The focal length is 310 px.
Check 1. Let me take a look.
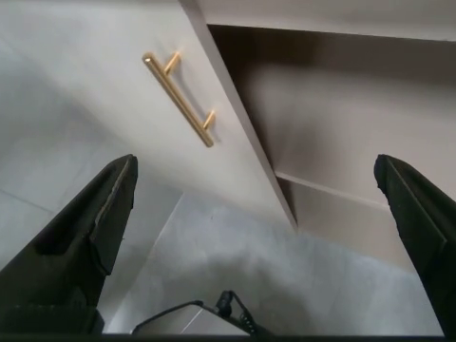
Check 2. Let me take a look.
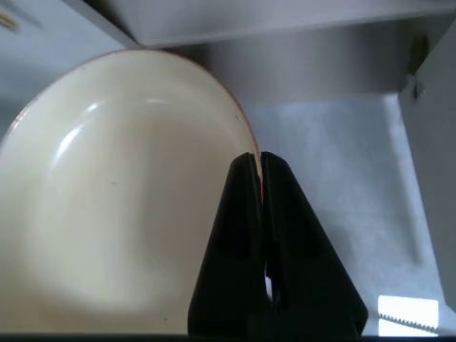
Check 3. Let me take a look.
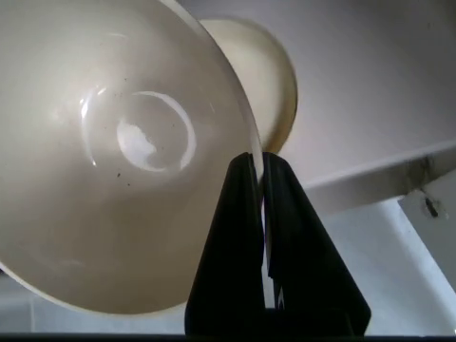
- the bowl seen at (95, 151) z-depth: 7.3 inches.
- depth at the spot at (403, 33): 8.5 inches.
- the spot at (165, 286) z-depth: 6.2 inches.
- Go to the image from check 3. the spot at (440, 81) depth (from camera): 7.9 inches.
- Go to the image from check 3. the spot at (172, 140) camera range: 7.2 inches.
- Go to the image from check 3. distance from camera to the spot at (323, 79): 9.0 inches.
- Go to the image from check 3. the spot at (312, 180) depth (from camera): 8.6 inches.
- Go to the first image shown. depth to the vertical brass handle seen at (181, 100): 12.7 inches.
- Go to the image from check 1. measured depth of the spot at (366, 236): 26.3 inches.
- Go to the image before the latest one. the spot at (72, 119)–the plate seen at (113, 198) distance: 1.9 inches.
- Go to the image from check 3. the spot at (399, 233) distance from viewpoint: 21.5 inches.
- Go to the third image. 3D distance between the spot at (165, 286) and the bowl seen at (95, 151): 3.5 inches.
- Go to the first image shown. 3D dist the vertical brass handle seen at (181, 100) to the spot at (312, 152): 10.5 inches.
